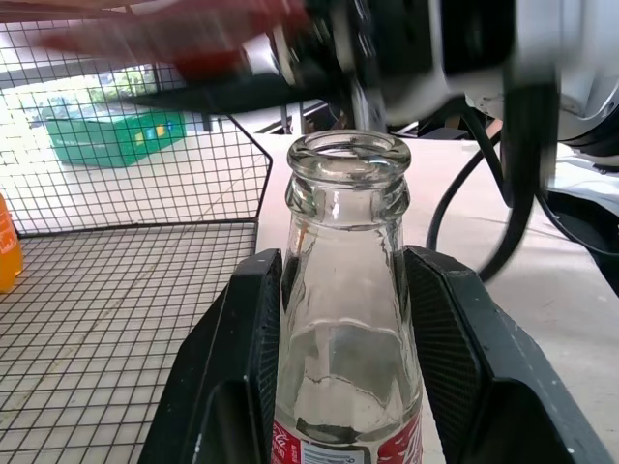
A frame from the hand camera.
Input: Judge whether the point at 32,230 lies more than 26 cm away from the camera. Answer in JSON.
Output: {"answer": true}
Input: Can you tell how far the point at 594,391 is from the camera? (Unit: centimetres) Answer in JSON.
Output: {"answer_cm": 21}
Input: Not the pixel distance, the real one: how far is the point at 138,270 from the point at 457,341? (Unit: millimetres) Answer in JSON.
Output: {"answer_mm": 316}
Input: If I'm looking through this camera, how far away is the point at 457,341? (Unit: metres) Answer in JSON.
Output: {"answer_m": 0.07}
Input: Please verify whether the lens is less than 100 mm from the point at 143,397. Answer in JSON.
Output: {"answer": false}
